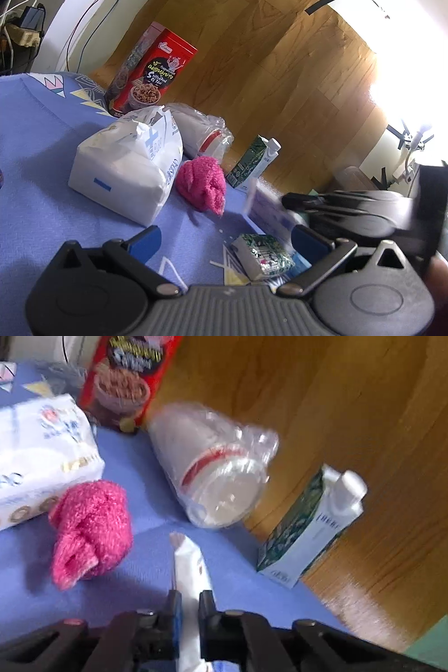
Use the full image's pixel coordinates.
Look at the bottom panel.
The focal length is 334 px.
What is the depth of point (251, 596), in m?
0.288
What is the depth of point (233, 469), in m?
0.296
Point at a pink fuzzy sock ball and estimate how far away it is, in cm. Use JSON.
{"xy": [91, 532], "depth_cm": 19.3}
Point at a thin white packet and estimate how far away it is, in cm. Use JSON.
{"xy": [191, 586], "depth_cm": 13.0}
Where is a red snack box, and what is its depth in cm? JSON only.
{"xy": [136, 354], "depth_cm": 33.7}
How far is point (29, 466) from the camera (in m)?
0.204
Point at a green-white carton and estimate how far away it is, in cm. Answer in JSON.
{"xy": [309, 528], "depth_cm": 28.4}
